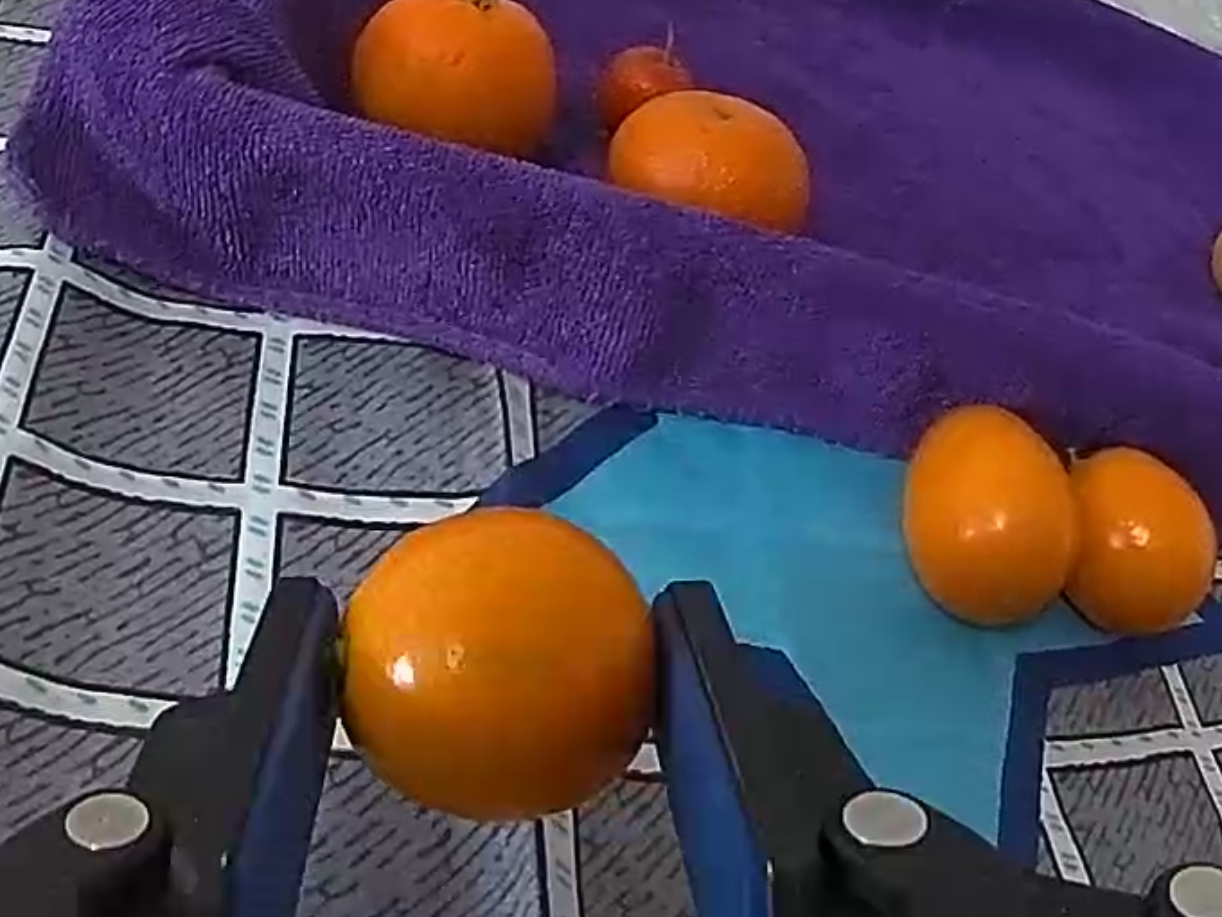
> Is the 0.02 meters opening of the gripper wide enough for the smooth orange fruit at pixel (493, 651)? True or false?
false
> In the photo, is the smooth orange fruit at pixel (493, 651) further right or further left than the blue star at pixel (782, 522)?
left
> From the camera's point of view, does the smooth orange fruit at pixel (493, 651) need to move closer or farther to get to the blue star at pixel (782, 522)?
farther
